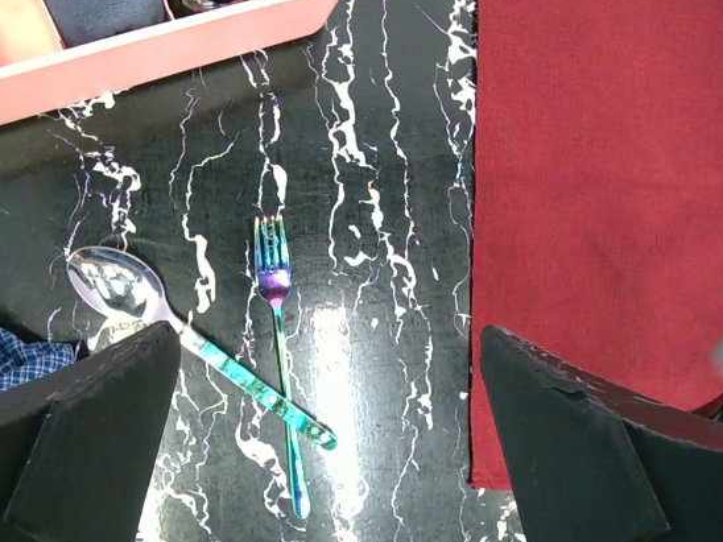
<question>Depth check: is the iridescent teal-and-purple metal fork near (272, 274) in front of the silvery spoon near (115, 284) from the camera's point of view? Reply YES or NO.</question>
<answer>NO.</answer>
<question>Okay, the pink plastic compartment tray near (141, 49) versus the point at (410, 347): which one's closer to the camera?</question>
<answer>pink plastic compartment tray near (141, 49)</answer>
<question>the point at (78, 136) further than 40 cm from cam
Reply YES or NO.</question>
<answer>NO.</answer>
